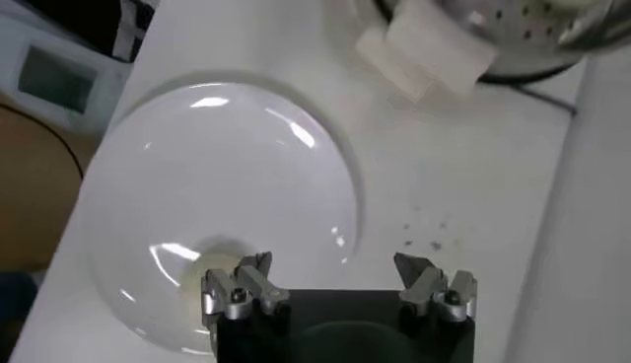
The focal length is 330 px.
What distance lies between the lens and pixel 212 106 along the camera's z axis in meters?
0.38

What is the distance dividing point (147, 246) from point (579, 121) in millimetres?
615

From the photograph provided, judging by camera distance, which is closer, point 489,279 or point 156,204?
point 156,204

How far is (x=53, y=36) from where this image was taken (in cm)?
83.3

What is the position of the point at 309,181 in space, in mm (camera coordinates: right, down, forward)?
(-13, -4, 411)

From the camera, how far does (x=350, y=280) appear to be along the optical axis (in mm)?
431

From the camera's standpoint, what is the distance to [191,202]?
0.39 m

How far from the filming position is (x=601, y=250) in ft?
1.27

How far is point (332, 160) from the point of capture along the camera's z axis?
0.41 metres

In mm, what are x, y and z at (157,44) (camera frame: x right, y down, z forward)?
(-198, -171, 396)

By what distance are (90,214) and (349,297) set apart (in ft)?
1.10

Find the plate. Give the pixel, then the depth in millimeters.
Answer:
[246,167], 403 millimeters

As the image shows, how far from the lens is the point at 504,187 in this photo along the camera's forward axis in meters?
0.47

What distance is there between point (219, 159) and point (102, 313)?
0.733ft

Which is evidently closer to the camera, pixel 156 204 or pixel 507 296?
pixel 156 204

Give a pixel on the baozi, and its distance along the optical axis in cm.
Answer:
(192, 283), 35.4 cm

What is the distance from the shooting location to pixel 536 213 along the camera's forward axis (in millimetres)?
474

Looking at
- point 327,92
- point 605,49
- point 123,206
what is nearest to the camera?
point 605,49

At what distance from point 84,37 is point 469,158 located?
2.967ft
